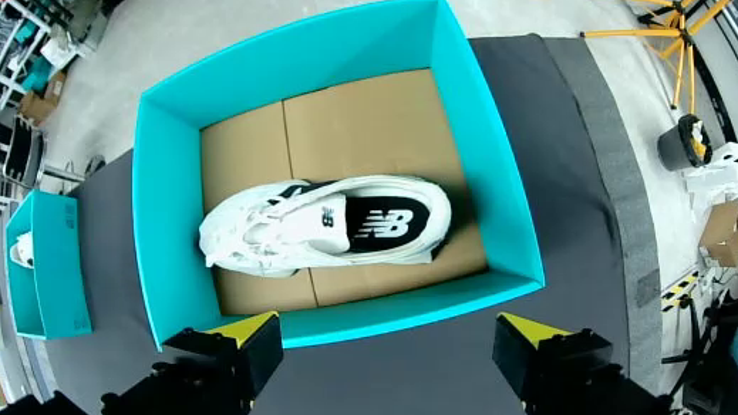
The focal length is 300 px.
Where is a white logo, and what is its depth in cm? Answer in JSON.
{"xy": [390, 225], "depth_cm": 30.6}
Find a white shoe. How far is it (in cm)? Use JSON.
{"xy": [282, 228], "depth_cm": 26.9}
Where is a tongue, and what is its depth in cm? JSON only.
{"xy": [317, 225], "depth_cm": 26.3}
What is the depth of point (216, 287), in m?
0.351
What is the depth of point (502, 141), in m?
0.227
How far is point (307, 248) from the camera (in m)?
0.262
